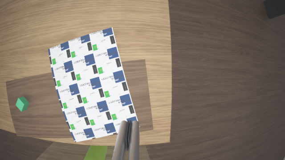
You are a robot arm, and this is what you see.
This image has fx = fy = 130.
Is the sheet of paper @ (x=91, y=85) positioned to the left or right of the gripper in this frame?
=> left
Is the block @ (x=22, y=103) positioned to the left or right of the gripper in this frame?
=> left
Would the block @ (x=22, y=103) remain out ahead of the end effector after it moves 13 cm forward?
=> yes
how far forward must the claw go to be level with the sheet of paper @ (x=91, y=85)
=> roughly 23.5 cm
